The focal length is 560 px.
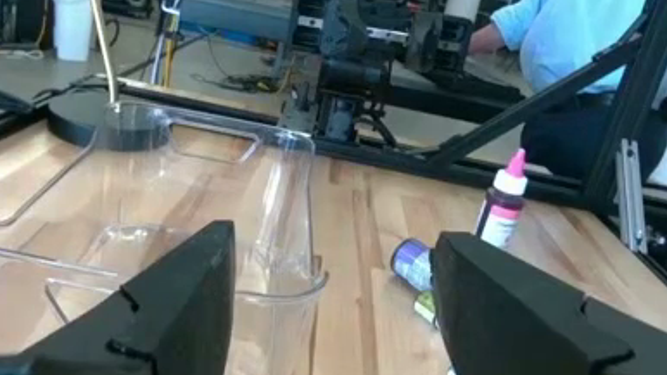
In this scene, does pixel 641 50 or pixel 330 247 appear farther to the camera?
pixel 641 50

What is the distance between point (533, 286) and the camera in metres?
0.08

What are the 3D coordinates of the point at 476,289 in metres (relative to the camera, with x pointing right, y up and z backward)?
(0.022, -0.016, -0.090)

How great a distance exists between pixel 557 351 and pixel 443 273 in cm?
3.2

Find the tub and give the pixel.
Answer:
[146, 249]

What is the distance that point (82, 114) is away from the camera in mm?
611

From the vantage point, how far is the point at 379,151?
2.452 ft

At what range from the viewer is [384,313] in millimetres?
415

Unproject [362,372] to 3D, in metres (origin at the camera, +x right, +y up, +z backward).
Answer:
(0.016, -0.112, -0.352)

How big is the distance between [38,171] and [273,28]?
0.75 metres

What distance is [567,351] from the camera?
2.71 inches

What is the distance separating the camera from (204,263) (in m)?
0.08

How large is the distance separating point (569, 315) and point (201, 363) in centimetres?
4.8

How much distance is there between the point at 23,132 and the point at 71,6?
3127 mm

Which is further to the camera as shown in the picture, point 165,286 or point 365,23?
point 365,23

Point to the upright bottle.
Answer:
(503, 196)

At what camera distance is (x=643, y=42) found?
74.1cm

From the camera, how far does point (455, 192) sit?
690 mm
